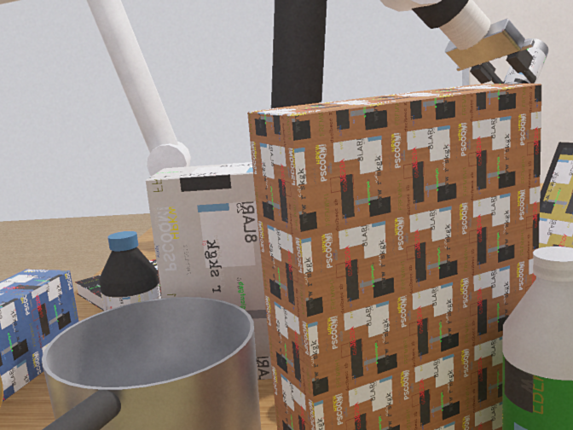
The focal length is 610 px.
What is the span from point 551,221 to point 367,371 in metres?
0.50

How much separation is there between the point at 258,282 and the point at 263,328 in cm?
4.8

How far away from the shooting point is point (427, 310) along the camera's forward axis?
0.41 metres

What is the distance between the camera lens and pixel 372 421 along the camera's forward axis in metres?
0.40

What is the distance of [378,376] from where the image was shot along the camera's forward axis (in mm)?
400

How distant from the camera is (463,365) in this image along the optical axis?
0.43 metres

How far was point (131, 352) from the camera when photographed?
22.96 inches

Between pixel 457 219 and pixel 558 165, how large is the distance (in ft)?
1.57

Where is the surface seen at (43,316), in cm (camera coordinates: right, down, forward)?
(-26.4, 11.0, 66.4)

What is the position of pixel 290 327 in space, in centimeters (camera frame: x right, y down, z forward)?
(0.2, 7.1, 39.1)

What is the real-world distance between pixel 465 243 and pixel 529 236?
0.06m

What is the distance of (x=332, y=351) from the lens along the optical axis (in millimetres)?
379

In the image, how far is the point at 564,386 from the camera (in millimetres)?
375

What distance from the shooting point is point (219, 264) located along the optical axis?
1.915ft

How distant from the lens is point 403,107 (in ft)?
1.22

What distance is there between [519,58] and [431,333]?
547mm

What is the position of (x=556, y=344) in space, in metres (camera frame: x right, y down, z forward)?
(0.163, 0.078, 0.373)
